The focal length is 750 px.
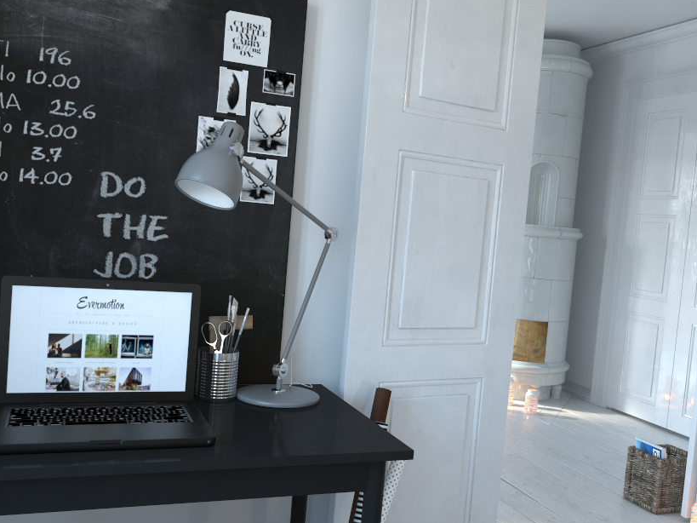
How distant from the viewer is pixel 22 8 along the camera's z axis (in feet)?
6.55

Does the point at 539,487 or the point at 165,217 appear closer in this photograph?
the point at 165,217

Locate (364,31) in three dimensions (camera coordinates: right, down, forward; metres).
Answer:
(0.05, -0.73, 2.39)

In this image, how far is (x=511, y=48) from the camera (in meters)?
2.48

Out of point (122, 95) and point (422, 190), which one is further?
point (422, 190)

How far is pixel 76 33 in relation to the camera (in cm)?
205

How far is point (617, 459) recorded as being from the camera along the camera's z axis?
14.3 feet

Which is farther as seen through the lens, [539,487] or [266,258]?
[539,487]

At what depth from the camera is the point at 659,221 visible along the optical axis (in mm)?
5286

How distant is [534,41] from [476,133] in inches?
15.6

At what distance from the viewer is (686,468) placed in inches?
135

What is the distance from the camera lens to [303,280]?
2386 mm

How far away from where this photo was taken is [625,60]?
5.79 meters

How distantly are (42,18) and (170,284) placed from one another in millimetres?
797

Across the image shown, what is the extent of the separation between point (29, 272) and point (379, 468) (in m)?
1.08

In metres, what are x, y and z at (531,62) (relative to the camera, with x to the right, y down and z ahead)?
(0.62, -0.67, 2.52)

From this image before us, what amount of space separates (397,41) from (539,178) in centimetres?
370

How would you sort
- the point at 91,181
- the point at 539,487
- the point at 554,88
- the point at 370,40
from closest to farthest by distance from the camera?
1. the point at 91,181
2. the point at 370,40
3. the point at 539,487
4. the point at 554,88

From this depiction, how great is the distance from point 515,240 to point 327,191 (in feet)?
2.22

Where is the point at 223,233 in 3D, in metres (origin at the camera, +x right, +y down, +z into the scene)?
(-0.37, -0.08, 2.22)

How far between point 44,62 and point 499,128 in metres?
1.38

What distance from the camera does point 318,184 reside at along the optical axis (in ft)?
7.80

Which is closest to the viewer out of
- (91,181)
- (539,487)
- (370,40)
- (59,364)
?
(59,364)
